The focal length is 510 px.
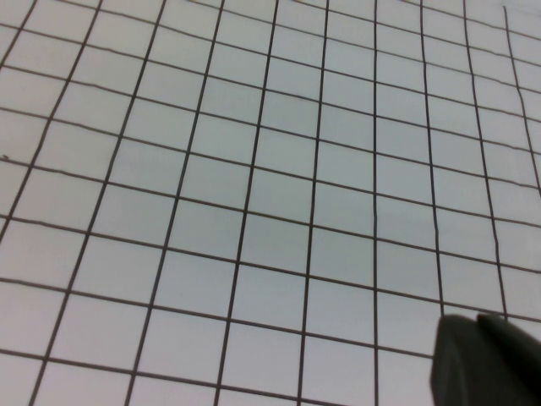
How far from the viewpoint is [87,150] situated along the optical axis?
18.90 inches

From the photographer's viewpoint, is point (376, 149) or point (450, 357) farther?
point (376, 149)

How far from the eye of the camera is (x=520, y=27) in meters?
0.729

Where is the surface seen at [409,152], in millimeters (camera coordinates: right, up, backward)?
(155, 68, -568)

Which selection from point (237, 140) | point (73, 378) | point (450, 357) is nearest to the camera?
point (450, 357)

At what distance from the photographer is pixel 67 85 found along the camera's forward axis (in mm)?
509

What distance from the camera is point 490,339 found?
0.101 m

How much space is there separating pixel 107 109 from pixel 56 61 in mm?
76

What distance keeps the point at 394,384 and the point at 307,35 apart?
40.7 centimetres

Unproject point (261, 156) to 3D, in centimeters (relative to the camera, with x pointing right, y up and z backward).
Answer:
(-0.7, 5.8, -52.0)

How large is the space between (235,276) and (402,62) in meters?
0.359

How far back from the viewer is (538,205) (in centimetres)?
57.6

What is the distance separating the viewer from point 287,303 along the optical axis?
45.3cm

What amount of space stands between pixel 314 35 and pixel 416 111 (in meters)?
0.152

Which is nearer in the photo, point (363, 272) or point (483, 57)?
point (363, 272)

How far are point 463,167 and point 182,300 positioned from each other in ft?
1.138

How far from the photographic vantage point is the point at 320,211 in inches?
19.90

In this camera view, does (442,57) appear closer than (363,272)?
No

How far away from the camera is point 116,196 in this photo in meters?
0.465

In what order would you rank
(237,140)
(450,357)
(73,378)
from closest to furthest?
(450,357), (73,378), (237,140)

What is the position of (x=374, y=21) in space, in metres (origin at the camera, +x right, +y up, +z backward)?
(0.134, 0.245, -0.658)

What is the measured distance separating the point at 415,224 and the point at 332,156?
110 millimetres

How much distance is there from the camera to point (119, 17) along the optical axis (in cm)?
56.4
